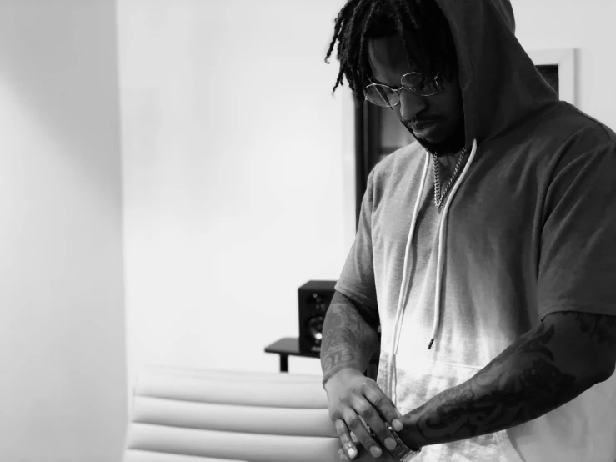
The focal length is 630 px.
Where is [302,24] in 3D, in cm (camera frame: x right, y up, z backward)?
(-2, 90, -274)

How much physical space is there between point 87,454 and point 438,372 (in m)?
2.44

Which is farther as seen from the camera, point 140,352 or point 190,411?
point 140,352

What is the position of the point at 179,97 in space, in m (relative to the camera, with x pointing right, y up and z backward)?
(-0.61, 0.63, -2.98)

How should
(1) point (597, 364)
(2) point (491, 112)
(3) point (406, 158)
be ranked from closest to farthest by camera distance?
(1) point (597, 364), (2) point (491, 112), (3) point (406, 158)

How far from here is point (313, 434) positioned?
1272mm

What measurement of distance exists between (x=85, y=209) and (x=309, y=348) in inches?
48.6

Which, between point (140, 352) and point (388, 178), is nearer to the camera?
point (388, 178)

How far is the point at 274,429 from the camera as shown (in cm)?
129

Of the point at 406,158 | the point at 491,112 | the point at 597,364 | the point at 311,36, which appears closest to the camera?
the point at 597,364

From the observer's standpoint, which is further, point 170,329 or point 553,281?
point 170,329

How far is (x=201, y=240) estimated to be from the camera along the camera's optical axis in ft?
9.87

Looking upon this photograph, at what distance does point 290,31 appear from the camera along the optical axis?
2762mm

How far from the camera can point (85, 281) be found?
288 cm

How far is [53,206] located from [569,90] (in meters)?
2.12

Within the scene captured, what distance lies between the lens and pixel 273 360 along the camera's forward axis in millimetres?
2967

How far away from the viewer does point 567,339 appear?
77 cm

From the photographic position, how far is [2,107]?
2.43 m

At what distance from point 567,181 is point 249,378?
819 millimetres

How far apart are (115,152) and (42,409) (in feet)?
4.00

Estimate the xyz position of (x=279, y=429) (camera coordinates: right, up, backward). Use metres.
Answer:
(-0.06, -0.41, -1.29)

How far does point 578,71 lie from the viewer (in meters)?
2.32

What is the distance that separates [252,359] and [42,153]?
4.31ft
